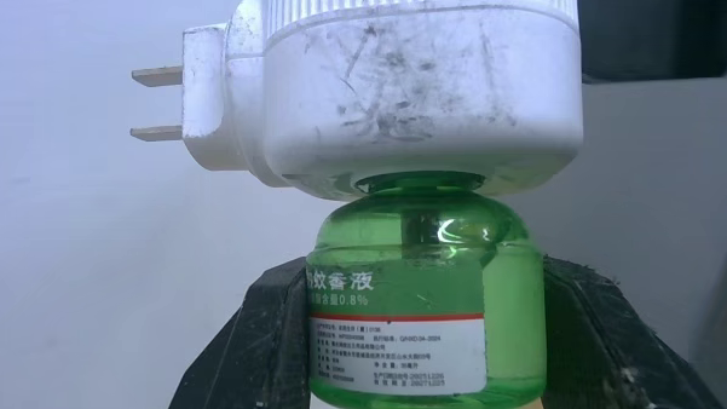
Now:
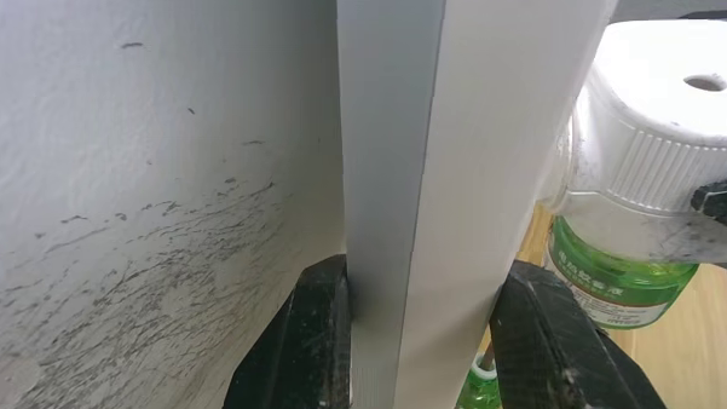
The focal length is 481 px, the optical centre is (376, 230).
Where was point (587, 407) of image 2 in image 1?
on the gripper
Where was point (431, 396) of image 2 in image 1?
out of view
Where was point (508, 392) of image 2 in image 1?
on the gripper
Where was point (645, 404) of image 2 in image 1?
on the gripper
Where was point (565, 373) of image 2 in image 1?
on the gripper
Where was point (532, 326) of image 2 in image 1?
on the gripper
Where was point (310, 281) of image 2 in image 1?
on the gripper
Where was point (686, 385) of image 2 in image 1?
out of view
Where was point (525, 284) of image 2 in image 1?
on the gripper
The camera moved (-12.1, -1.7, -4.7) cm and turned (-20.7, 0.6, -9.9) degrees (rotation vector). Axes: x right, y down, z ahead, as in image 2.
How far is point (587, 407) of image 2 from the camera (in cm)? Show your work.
Same point in image 1: it moves with the camera, so can't triangulate
Depth ≈ 5.9 cm
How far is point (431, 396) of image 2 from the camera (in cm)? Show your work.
Same point in image 1: out of view, so can't triangulate
Depth ≈ 11.1 cm
